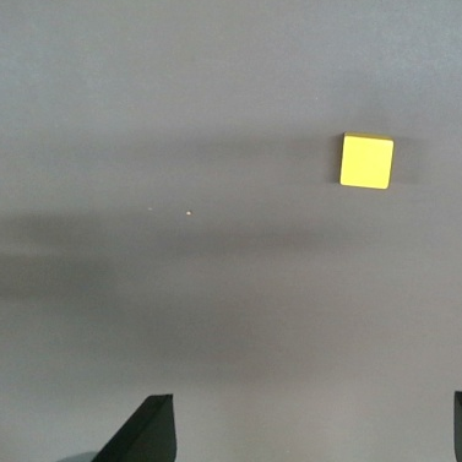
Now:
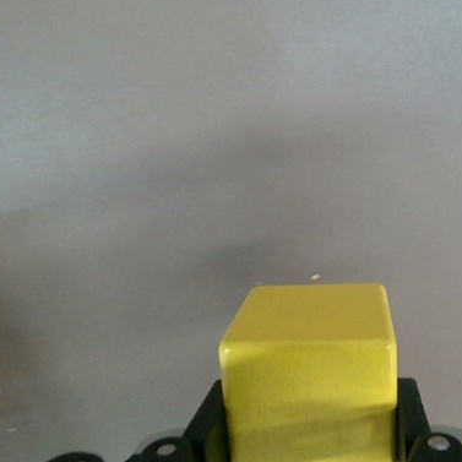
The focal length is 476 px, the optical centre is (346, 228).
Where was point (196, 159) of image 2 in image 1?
[130, 112]
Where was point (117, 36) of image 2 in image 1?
[95, 19]
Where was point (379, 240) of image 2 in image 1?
[240, 195]
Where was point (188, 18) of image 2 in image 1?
[143, 21]
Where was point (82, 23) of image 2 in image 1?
[74, 6]
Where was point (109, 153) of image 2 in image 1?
[73, 93]
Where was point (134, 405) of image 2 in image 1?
[50, 273]
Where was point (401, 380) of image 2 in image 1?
on the gripper
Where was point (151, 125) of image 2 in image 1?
[105, 82]
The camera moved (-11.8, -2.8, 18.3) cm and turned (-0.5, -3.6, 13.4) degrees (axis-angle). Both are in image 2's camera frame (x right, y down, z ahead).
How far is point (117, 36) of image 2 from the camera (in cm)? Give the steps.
In image 1: (95, 19)
Lens distortion: small
With the camera's turn undone = (95, 19) rotated by (0.5, 3.6, -13.4) degrees = (91, 80)
Disparity in y = 80 − 36 = 44 px
Pixels from centre = 80 − 228 = -148 px
Depth = (focal length × move down − pixels from centre × move ahead) ÷ disparity = (476 × (-2.8) − (-148) × 18.3) ÷ 44 = (-1332.8 − (-2708.4)) ÷ 44 = 1375.6 ÷ 44 = 31.3 cm
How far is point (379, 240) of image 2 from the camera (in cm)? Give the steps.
In image 1: (240, 195)
Lens distortion: small
With the camera's turn undone = (240, 195) rotated by (0.5, 3.6, -13.4) degrees = (266, 213)
Disparity in x = 266 − 379 = -113 px
Pixels from centre = 266 − 346 = -80 px
Depth = (focal length × move right − pixels from centre × move ahead) ÷ disparity = (476 × (-11.8) − (-80) × 18.3) ÷ (-113) = (-5616.8 − (-1464)) ÷ (-113) = -4152.8 ÷ (-113) = 36.8 cm
